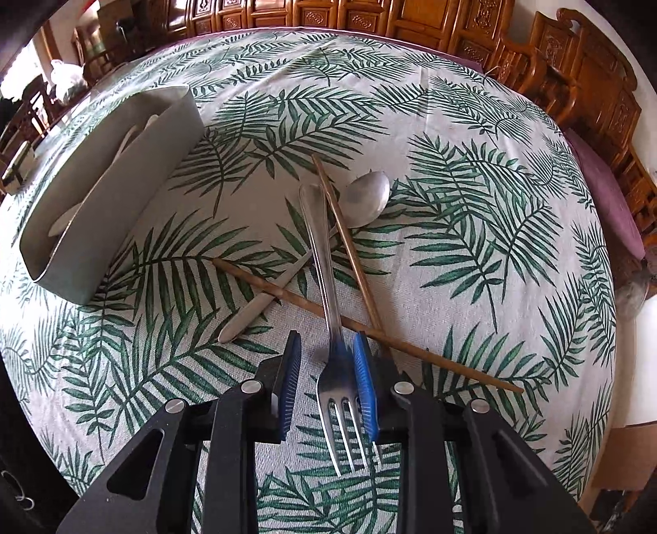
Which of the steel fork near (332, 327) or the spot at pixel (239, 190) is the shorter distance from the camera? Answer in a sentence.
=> Comparing how far the steel fork near (332, 327) and the spot at pixel (239, 190) are from the camera, the nearer is the steel fork near (332, 327).
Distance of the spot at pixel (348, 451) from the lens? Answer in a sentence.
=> The spot at pixel (348, 451) lies at roughly 111 millimeters from the camera.
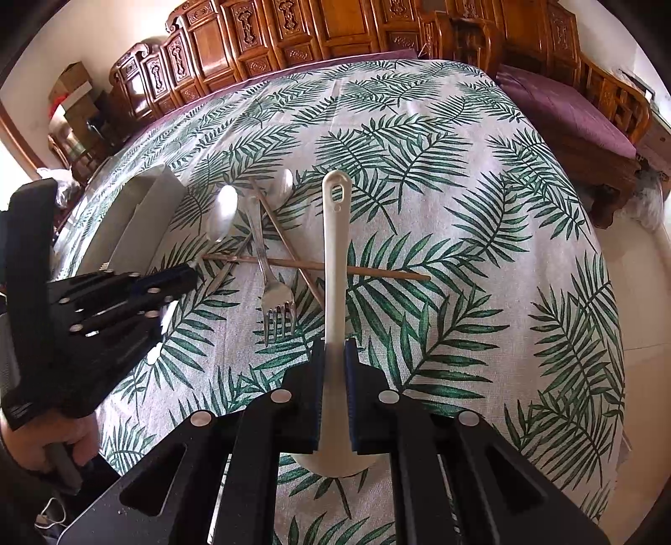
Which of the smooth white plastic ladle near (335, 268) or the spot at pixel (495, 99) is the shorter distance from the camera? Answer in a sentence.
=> Comparing how far the smooth white plastic ladle near (335, 268) and the spot at pixel (495, 99) are from the camera, the nearer is the smooth white plastic ladle near (335, 268).
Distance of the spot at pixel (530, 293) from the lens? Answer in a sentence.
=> The spot at pixel (530, 293) lies at roughly 153 millimeters from the camera.
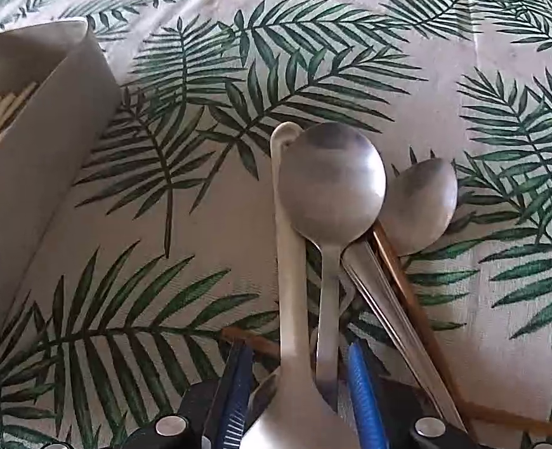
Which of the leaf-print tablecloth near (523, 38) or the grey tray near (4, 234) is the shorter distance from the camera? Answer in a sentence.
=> Comparing how far the leaf-print tablecloth near (523, 38) and the grey tray near (4, 234) are from the camera, the nearer is the grey tray.
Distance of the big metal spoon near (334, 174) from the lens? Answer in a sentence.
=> The big metal spoon near (334, 174) lies at roughly 150 millimeters from the camera.
